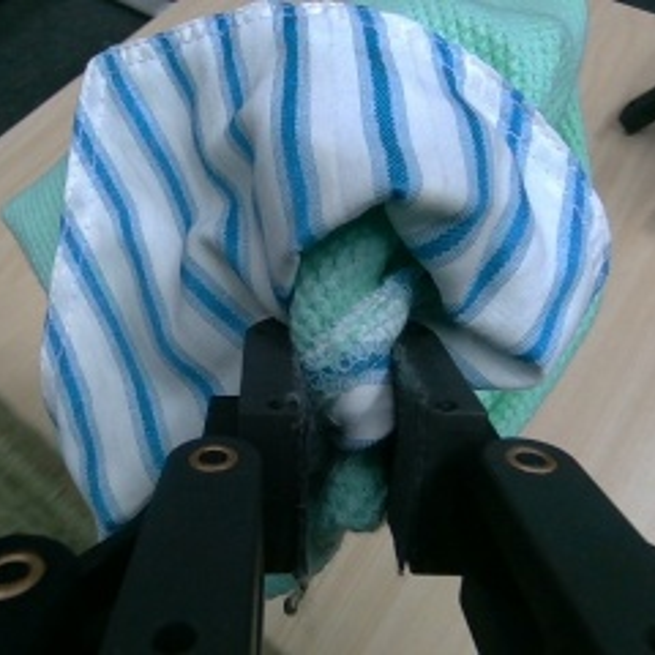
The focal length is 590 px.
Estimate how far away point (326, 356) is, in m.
0.091
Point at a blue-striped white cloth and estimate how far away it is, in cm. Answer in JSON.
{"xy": [290, 115], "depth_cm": 8.3}
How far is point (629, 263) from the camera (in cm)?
36.0
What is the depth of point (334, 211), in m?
0.082
